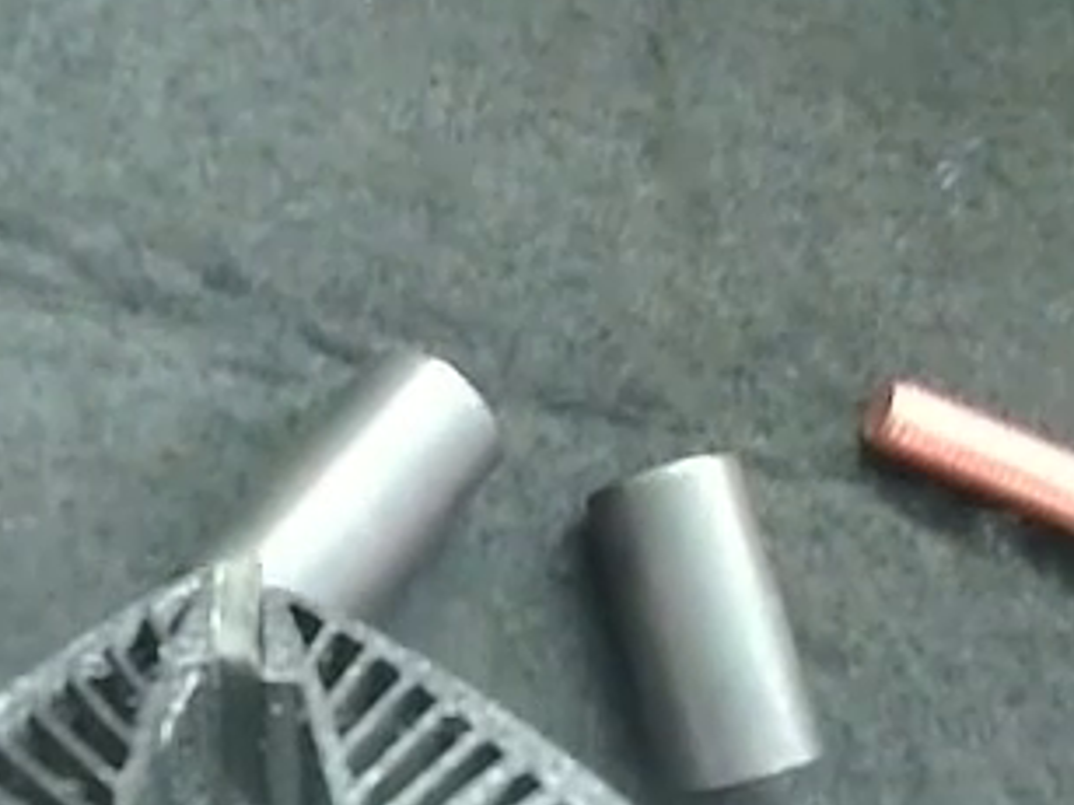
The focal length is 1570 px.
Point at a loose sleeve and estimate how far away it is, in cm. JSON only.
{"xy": [372, 481], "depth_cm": 15.2}
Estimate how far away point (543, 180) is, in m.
0.188
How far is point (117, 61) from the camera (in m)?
0.179
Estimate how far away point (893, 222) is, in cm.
19.9
